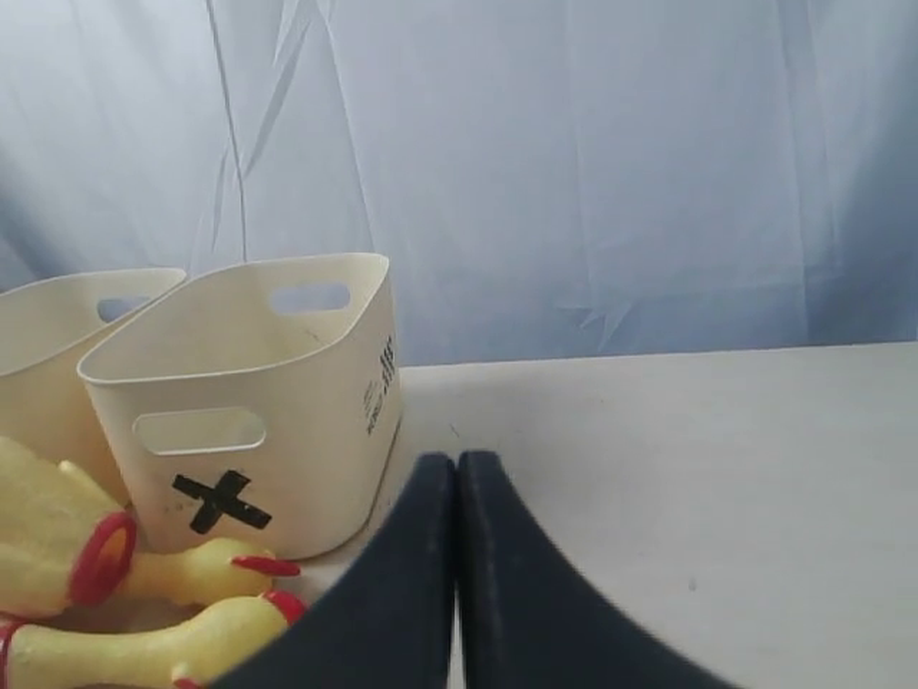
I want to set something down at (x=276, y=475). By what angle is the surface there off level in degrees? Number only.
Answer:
88
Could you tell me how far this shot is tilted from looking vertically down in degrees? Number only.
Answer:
67
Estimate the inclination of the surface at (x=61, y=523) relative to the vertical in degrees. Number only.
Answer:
47
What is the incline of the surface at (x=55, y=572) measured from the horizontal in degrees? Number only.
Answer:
61
